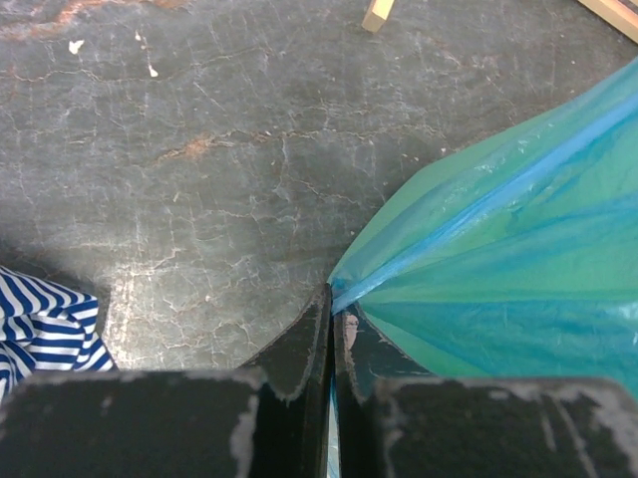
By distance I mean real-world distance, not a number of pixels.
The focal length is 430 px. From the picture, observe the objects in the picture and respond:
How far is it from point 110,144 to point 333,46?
6.90 inches

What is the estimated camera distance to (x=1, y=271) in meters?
0.231

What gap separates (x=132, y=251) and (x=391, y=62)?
24.0 cm

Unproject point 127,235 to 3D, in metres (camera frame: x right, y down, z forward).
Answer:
(-0.127, -0.002, 0.290)

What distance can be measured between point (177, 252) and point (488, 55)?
30.2 centimetres

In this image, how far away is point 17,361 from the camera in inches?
10.01

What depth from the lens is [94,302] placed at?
0.268 meters

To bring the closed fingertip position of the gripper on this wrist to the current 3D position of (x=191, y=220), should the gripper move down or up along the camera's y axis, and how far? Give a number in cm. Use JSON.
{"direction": "up", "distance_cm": 3.2}

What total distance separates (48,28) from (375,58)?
22.3cm

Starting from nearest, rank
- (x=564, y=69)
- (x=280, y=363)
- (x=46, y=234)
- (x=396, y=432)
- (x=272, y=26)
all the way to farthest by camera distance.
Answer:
(x=396, y=432), (x=280, y=363), (x=46, y=234), (x=272, y=26), (x=564, y=69)

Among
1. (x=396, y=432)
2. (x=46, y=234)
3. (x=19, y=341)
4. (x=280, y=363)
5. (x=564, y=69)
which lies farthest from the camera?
(x=564, y=69)

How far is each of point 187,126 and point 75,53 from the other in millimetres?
81

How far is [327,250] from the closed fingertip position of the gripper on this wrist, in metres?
0.176

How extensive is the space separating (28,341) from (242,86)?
0.212m

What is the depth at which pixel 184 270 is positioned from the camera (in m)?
0.299

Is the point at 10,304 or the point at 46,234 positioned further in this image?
the point at 46,234

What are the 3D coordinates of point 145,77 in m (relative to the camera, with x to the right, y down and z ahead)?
(-0.116, -0.109, 0.293)

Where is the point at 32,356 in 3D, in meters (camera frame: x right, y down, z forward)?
(-0.173, 0.071, 0.266)

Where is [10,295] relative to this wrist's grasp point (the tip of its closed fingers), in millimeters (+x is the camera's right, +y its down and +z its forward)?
(-158, 9, 70)

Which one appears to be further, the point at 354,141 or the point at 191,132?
the point at 354,141

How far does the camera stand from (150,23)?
0.294 m

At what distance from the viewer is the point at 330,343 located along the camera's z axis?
0.337 feet

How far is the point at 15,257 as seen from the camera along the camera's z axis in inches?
10.75

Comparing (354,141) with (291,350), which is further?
(354,141)

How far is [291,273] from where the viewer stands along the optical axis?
31.7 centimetres

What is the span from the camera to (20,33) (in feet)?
0.902

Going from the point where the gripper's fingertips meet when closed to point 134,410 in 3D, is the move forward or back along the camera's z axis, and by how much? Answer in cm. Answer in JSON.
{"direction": "back", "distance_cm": 11.7}
